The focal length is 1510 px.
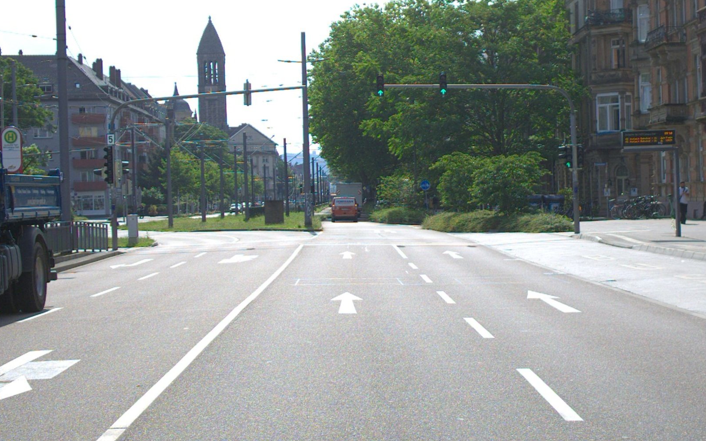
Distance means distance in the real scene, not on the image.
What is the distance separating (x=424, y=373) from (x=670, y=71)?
65252mm

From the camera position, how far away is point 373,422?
407 inches

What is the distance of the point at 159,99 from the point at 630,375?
44.0 metres

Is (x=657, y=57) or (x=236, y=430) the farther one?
(x=657, y=57)

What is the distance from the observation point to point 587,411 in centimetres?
1075

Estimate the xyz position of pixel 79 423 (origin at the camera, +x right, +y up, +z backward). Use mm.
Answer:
(-1890, -1393, -10430)

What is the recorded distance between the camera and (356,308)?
21.2 meters

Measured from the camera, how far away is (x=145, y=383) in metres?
12.6

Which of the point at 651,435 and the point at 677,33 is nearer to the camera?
the point at 651,435

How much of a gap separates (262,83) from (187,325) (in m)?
37.4

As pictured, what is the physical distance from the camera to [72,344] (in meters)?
16.6

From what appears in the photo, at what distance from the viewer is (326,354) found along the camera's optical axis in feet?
48.0

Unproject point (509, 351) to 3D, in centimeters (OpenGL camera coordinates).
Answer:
(155, -128, -1490)

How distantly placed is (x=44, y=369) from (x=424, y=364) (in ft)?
11.7

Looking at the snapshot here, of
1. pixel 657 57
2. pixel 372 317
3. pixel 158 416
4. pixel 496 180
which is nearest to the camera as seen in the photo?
pixel 158 416

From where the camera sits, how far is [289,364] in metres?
13.9

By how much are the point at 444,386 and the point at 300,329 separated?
5.49 meters

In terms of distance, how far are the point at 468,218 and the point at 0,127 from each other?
50939 millimetres

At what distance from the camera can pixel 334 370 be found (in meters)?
13.3

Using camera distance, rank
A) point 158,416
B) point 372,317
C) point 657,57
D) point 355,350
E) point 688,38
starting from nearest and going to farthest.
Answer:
point 158,416
point 355,350
point 372,317
point 688,38
point 657,57

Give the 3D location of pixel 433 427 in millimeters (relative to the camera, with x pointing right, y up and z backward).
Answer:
(535, -1365, -9990)

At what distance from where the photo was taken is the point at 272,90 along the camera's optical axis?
2170 inches

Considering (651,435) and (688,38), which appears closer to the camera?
(651,435)
